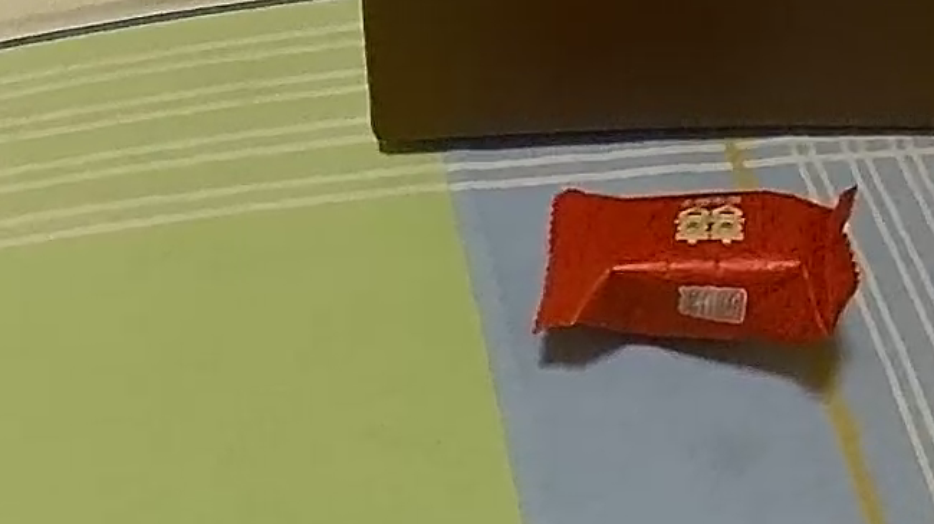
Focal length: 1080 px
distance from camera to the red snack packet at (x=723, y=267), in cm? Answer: It's about 20.1 cm away.
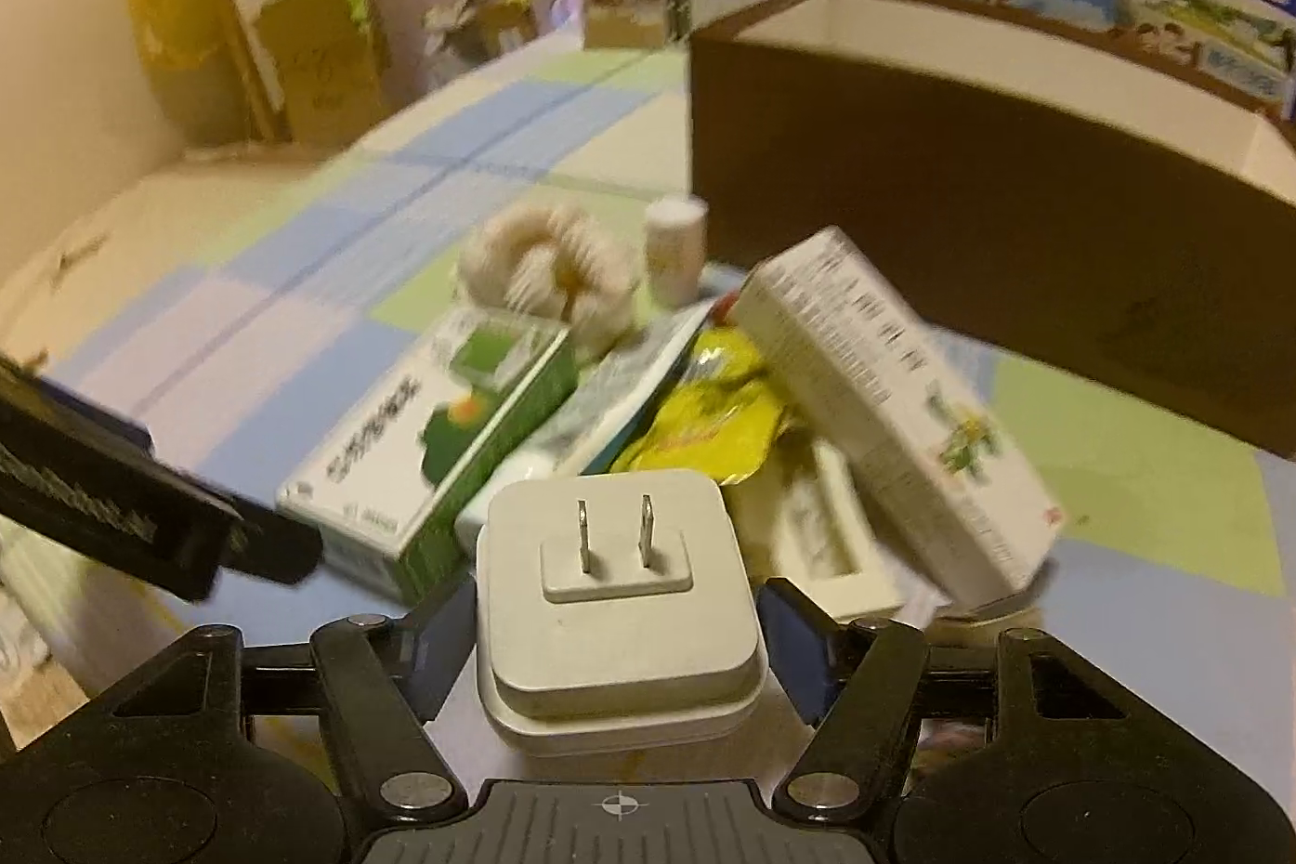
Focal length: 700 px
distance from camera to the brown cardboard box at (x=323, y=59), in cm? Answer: It's about 110.7 cm away.
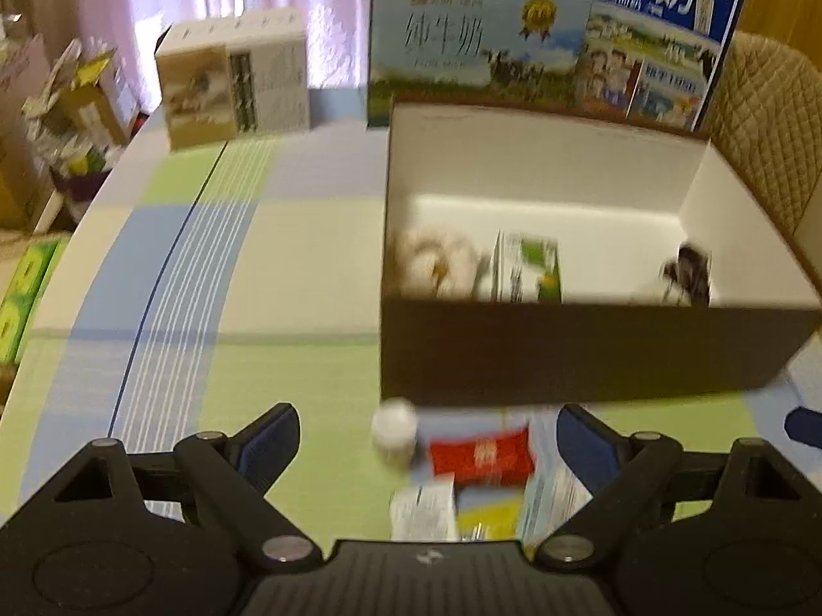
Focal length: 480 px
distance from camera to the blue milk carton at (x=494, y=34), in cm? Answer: It's about 51.1 cm away.
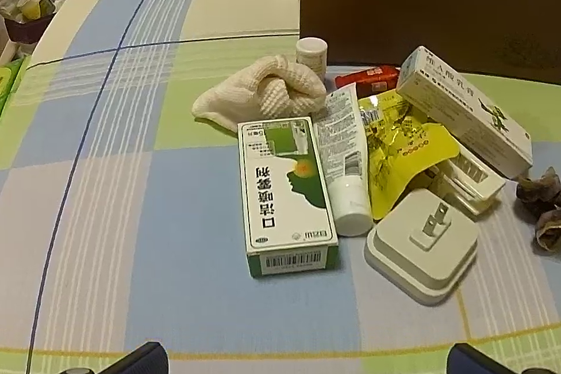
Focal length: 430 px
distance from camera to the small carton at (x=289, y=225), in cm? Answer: It's about 26.4 cm away.
